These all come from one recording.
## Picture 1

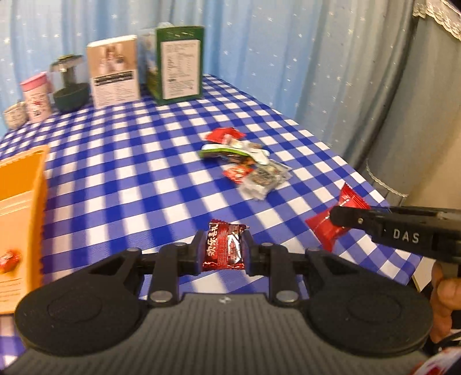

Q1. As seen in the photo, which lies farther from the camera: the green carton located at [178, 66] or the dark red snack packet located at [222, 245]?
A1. the green carton

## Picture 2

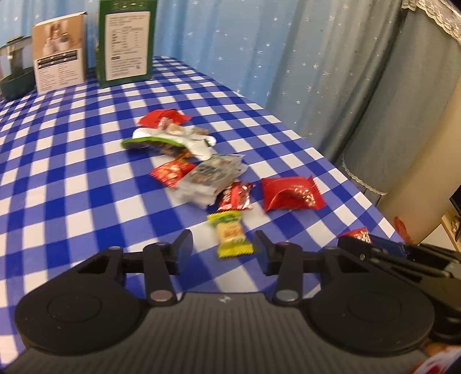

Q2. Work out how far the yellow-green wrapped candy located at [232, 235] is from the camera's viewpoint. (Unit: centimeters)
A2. The yellow-green wrapped candy located at [232, 235] sits about 18.3 centimetres away.

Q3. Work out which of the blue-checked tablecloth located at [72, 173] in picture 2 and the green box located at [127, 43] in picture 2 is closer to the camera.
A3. Should be the blue-checked tablecloth.

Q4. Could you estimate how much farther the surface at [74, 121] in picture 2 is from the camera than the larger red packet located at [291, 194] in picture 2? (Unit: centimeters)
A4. 6.4 centimetres behind.

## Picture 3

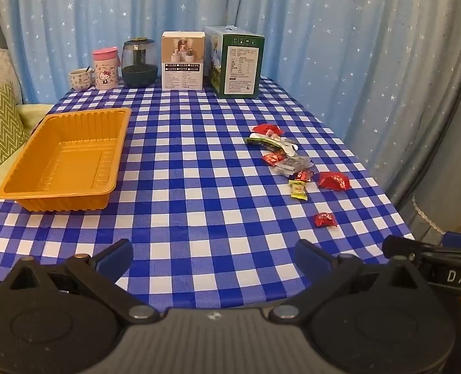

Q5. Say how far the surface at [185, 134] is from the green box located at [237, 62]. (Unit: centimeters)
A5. ~28.8 centimetres

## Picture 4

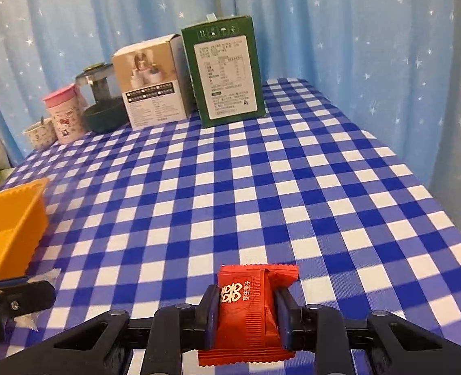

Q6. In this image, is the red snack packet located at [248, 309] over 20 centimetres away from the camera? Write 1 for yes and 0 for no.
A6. 0

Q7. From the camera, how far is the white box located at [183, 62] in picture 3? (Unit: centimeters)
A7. The white box located at [183, 62] in picture 3 sits about 68.0 centimetres away.

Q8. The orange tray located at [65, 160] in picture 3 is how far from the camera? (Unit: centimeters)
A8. It's roughly 42.5 centimetres from the lens.

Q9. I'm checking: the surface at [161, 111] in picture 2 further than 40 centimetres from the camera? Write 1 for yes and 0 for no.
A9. 0

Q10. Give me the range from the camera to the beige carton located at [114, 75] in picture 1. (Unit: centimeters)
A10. Close to 46.2 centimetres.

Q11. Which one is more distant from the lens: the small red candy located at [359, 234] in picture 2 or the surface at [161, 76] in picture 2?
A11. My answer is the surface at [161, 76] in picture 2.

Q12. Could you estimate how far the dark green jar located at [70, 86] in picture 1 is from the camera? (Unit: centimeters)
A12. Roughly 45.9 centimetres from the viewpoint.

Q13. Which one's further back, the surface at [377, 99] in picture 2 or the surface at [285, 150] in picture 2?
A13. The surface at [377, 99] in picture 2 lies farther out.

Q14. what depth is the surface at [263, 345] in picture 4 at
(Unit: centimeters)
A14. It's roughly 11.1 centimetres from the lens.

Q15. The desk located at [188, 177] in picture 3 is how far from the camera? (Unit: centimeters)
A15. Approximately 43.8 centimetres.

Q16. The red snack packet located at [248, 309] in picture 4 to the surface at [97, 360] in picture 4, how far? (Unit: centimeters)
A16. Somewhere around 7.4 centimetres.

